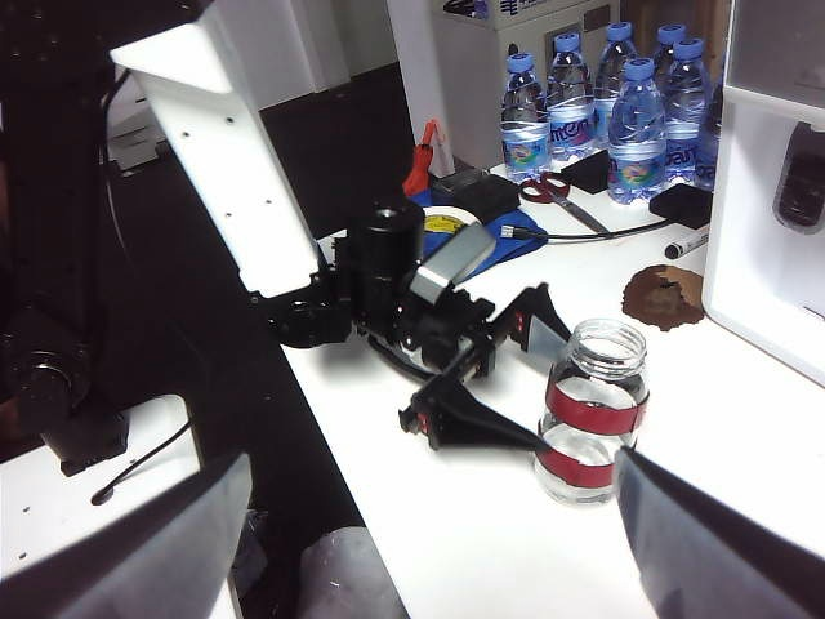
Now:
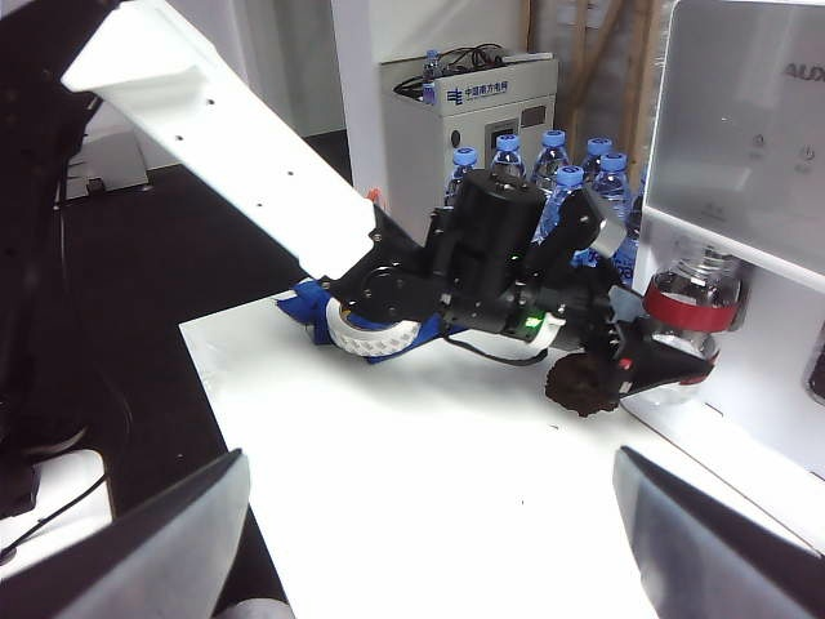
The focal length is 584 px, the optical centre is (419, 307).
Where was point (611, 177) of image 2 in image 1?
[687, 66]
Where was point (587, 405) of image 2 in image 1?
[668, 319]
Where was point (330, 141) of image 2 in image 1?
[383, 76]
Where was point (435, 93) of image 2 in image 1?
[487, 6]
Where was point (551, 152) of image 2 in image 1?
[616, 48]
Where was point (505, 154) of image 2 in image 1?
[565, 55]
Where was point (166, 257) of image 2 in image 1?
hidden
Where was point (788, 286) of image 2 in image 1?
out of view
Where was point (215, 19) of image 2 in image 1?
out of view
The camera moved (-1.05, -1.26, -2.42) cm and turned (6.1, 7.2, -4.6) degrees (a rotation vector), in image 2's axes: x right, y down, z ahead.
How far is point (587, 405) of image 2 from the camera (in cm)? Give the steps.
Same point in image 1: (668, 319)
Lens distortion: small
Without the rotation = (668, 319) rotated by (-6.1, -7.2, 4.6) degrees = (583, 396)
Shift in y = 396 - 405 = -9 px, too small to triangulate
Depth: about 60.5 cm
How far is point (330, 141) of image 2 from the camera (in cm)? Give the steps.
Same point in image 1: (383, 76)
Lens distortion: small
Without the rotation = (383, 76) rotated by (-6.1, -7.2, 4.6) degrees = (327, 138)
Shift in x = 327 - 330 = -3 px, too small to triangulate
Depth: about 368.9 cm
